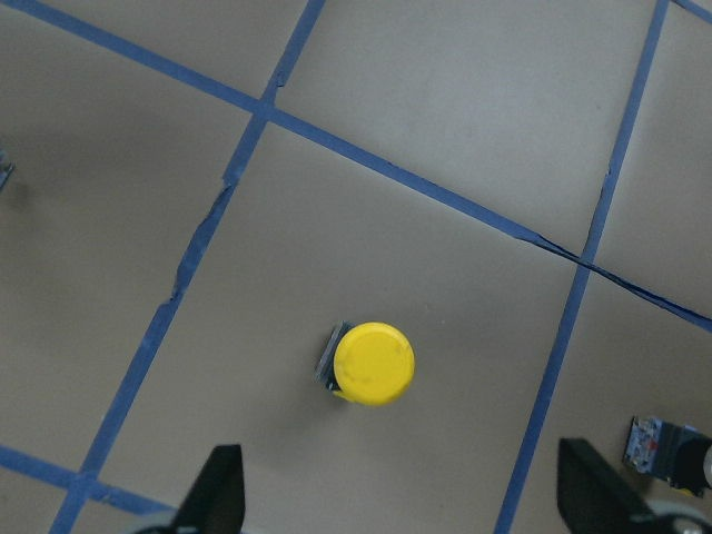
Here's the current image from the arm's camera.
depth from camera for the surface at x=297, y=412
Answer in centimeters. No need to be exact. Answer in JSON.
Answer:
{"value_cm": 30}
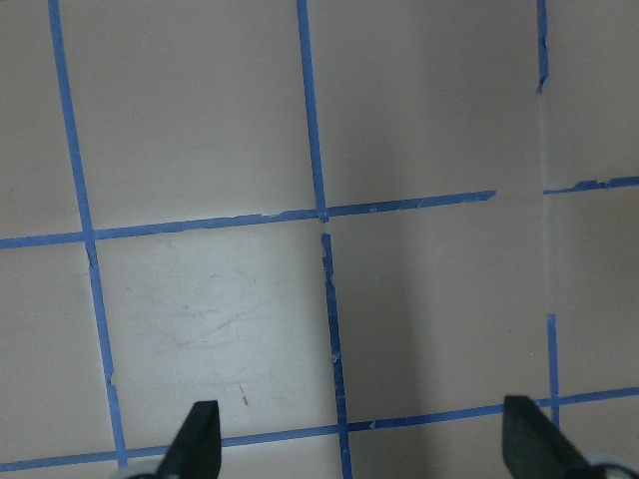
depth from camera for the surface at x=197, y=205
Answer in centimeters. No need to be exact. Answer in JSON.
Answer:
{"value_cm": 48}
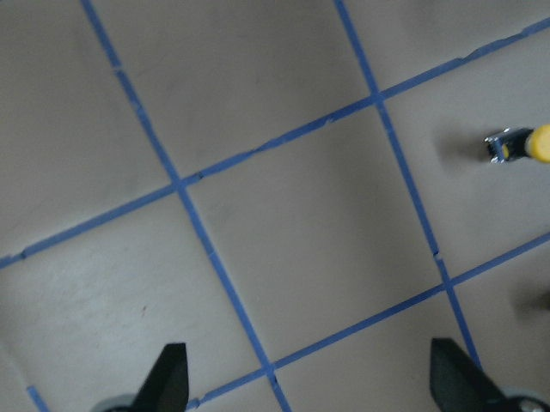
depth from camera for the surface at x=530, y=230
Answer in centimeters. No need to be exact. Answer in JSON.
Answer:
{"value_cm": 49}
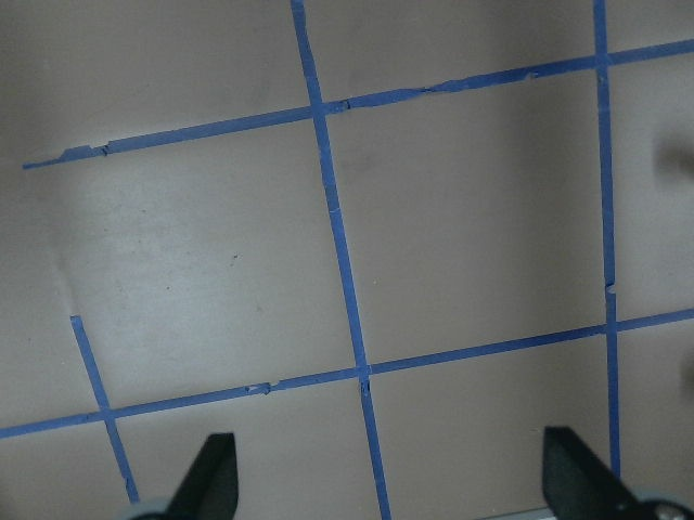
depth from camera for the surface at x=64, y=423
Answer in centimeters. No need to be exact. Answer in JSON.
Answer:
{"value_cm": 48}
